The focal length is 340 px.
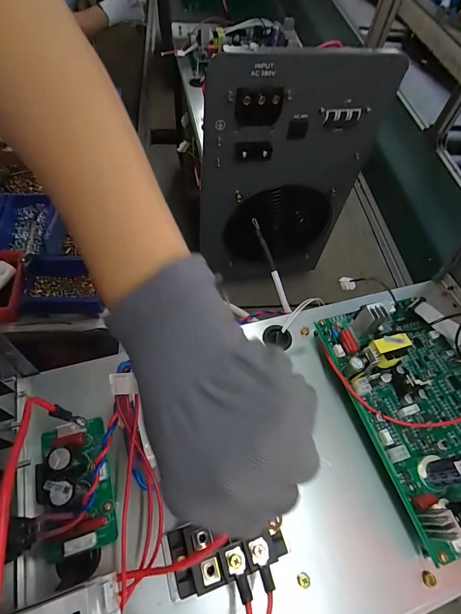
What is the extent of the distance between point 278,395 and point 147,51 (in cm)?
184.2

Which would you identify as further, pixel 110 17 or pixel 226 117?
pixel 110 17

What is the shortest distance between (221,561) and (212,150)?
462 millimetres

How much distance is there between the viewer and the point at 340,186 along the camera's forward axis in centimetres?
58.0

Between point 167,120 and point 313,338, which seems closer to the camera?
point 313,338

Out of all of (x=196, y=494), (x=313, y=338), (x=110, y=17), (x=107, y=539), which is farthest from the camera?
(x=110, y=17)

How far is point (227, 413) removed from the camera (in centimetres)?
14.4

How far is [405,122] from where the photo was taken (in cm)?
117.4

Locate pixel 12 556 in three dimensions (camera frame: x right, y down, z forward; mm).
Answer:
(-129, 148, 203)

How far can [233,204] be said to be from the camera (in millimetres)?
574

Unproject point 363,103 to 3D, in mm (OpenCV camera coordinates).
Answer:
(179, -275, 464)

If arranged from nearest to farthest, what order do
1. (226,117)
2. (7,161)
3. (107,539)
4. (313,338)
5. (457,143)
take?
(107,539) → (313,338) → (226,117) → (7,161) → (457,143)

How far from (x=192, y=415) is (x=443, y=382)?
27.9cm

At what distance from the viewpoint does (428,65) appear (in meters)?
1.453

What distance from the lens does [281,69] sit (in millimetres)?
406

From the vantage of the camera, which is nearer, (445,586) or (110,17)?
(445,586)

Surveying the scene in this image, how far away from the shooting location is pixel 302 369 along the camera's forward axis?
35.3 centimetres

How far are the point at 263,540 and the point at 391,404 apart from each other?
0.159 meters

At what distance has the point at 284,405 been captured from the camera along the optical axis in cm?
14.2

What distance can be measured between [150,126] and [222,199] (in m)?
0.689

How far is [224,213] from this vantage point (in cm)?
58.9

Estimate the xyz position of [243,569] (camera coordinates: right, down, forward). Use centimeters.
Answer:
(0.9, 17.2, 22.4)
